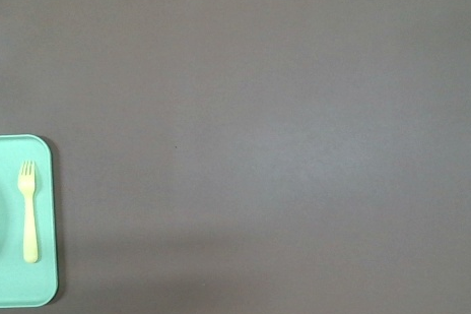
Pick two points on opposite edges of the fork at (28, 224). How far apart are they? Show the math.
Real span ≈ 15.7 cm
Edges: (26, 161), (30, 262)
Span in pixels = √((30 − 26)² + (262 − 161)²) = 101 px
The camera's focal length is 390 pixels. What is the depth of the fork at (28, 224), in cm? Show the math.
Distance = focal length × real span ÷ span in pixels = 390 × 15.7 ÷ 101 = 60.6 cm
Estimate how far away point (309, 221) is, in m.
0.604
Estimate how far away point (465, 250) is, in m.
0.600
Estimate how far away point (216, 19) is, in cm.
60.0
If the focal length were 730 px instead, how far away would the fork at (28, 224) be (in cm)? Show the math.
Distance = focal length × real span ÷ span in pixels = 730 × 15.7 ÷ 101 = 113.5 cm
